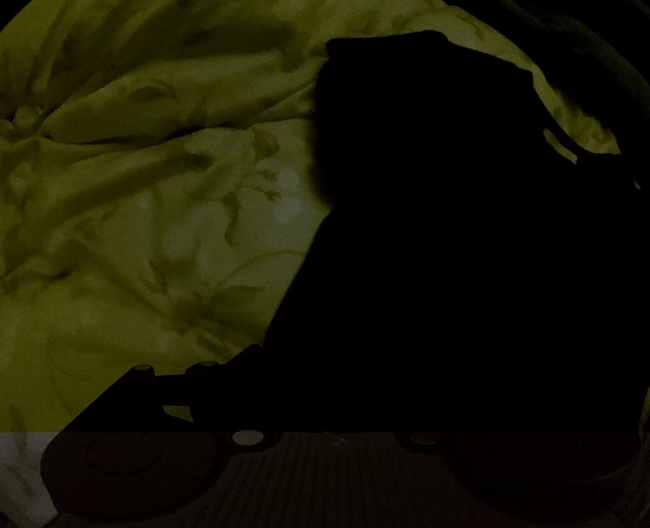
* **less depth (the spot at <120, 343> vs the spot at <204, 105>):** the spot at <120, 343>
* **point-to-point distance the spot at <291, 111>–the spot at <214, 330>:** 17 cm
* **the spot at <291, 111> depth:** 21 cm
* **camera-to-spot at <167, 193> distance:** 19 cm
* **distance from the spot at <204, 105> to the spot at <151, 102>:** 5 cm
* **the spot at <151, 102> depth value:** 18 cm
